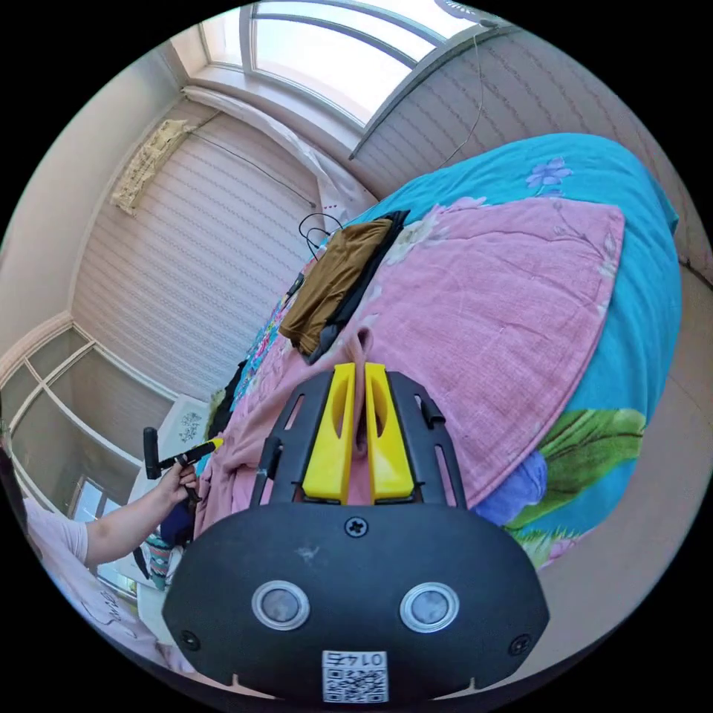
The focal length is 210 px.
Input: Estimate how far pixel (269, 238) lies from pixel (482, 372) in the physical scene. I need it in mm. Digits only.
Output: 2271
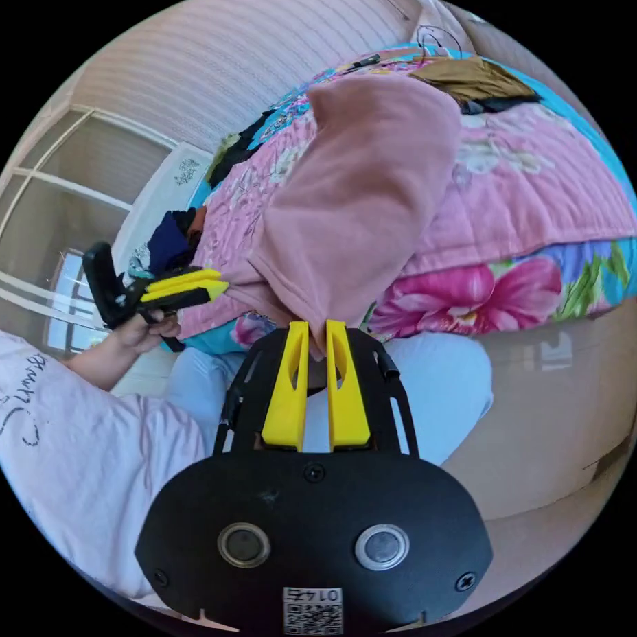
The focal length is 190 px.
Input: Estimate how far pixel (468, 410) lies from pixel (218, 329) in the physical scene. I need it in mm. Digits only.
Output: 585
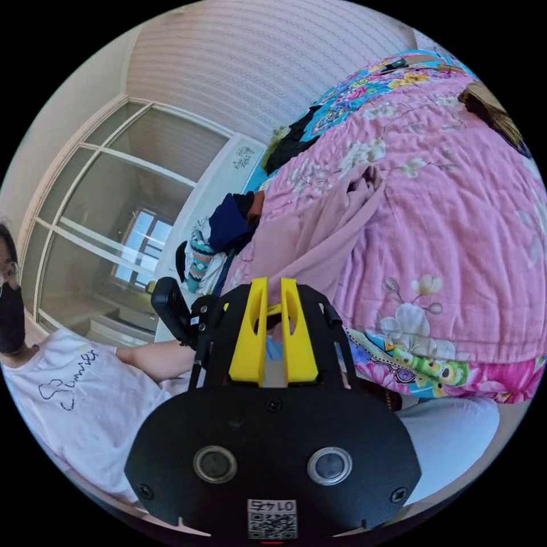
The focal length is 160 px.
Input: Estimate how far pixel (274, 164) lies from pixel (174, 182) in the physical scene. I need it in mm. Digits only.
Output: 1166
